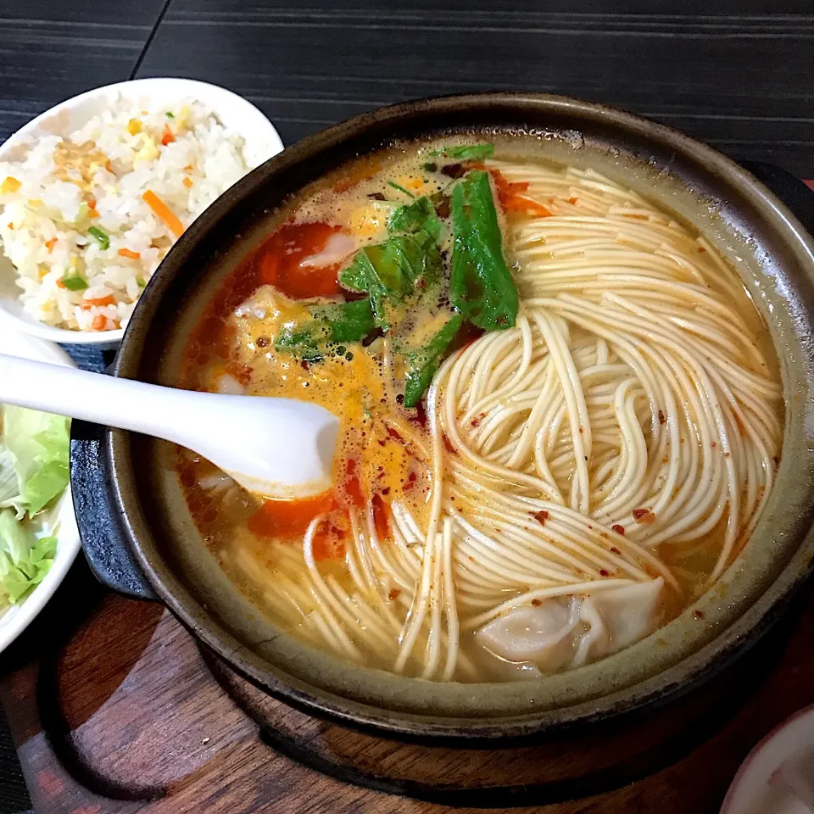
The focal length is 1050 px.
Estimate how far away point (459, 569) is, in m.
0.294
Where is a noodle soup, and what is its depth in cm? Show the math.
Pixel: (491, 414)
Endpoints: (181, 384), (779, 435)
Size in the image = √((779 - 181)² + (435 - 384)²) = 600 px
Actual size ≈ 17.8 cm
Depth = focal length × actual size / size in the image = 1050 × 17.8 / 600 = 31.1 cm
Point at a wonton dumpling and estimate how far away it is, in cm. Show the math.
Pixel: (534, 634)
Endpoints: (478, 642), (576, 626)
Size in the image = √((576 - 478)² + (642 - 626)²) = 99 px
Actual size ≈ 2.6 cm
Depth = focal length × actual size / size in the image = 1050 × 2.6 / 99 = 27.6 cm
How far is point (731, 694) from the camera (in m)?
0.292
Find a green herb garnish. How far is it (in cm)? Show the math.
Pixel: (480, 259)
Endpoints: (468, 175), (490, 330)
Size in the image = √((490 - 468)² + (330 - 175)²) = 157 px
Actual size ≈ 4.9 cm
Depth = focal length × actual size / size in the image = 1050 × 4.9 / 157 = 32.8 cm
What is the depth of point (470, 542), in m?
0.296
